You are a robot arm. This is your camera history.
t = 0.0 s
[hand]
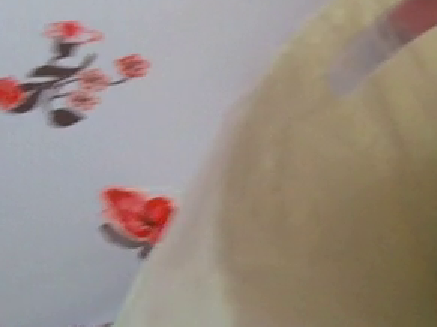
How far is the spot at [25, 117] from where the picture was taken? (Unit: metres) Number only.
0.482
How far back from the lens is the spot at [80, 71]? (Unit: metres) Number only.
0.446
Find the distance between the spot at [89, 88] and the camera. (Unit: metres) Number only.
0.457
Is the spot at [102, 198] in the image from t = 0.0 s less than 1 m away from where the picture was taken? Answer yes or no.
Yes.
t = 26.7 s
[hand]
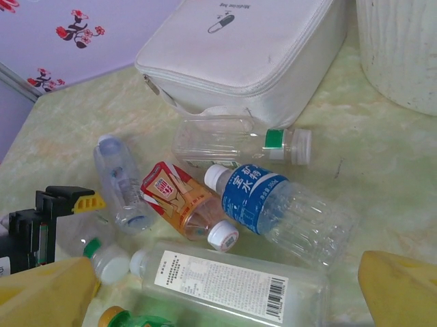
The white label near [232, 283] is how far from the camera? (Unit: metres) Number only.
0.225
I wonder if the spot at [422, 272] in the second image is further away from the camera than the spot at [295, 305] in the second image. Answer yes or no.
No.
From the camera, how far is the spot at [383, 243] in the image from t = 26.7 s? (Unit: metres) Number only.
0.244
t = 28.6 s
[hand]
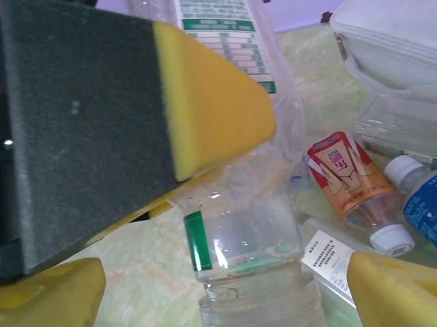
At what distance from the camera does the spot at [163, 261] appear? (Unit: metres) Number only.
0.408
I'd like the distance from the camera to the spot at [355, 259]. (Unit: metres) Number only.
0.087
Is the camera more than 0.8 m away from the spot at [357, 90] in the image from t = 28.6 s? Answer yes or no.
No.
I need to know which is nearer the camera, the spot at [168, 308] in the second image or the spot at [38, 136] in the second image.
spot at [168, 308] in the second image
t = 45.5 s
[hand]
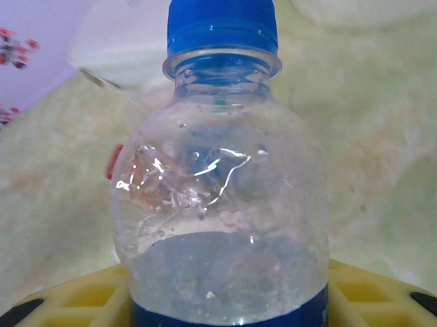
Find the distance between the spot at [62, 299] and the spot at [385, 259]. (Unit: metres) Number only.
0.218
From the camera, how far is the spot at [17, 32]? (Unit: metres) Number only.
0.520
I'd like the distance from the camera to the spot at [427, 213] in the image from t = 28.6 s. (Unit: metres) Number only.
0.204
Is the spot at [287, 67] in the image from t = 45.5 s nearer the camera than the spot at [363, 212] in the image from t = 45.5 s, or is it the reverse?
spot at [363, 212] in the image from t = 45.5 s
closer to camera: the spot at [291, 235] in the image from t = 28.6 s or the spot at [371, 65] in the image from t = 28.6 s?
spot at [291, 235] in the image from t = 28.6 s
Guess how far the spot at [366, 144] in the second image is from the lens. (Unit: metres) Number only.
0.295
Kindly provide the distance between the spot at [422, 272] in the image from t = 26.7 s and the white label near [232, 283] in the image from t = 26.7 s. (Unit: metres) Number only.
0.175
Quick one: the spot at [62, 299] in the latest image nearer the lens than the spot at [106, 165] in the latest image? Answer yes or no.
Yes.
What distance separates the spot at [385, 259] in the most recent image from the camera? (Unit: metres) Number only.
0.201
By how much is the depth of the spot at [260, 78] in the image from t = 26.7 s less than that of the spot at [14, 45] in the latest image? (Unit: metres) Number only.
0.265
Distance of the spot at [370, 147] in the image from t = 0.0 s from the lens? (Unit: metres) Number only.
0.340
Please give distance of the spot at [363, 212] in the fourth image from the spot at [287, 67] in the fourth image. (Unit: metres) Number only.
0.178
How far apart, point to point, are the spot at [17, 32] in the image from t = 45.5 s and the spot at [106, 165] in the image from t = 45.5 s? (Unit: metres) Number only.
0.360
